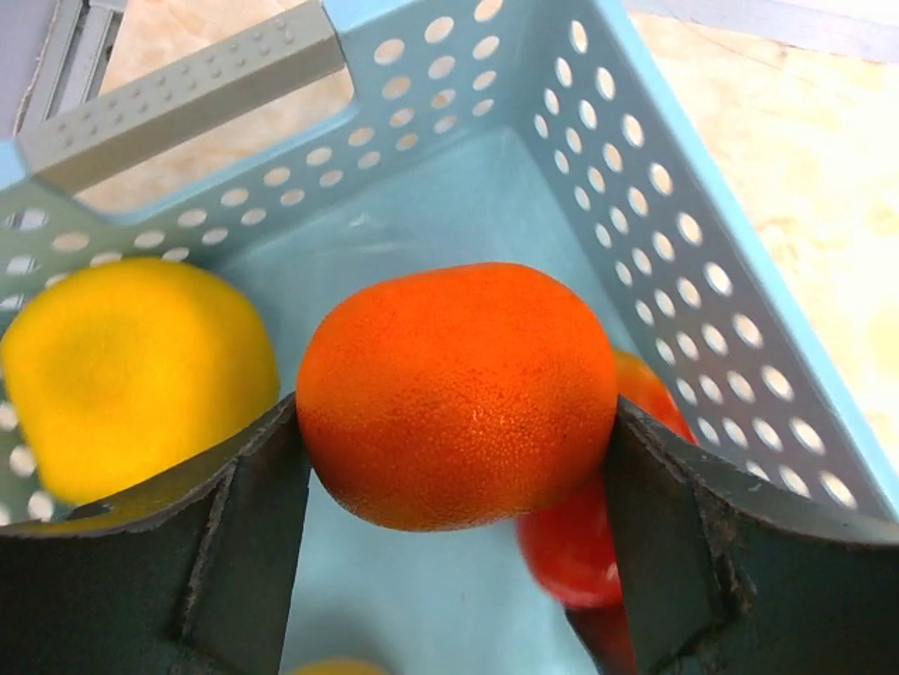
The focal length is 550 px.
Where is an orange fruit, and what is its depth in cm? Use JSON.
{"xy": [457, 387], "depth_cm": 10.5}
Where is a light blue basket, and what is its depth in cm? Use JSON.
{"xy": [535, 144], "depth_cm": 19.3}
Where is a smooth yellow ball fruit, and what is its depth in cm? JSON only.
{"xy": [138, 364], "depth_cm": 14.5}
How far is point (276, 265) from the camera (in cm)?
20.4
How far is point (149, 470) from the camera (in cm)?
14.3
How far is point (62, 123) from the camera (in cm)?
12.4
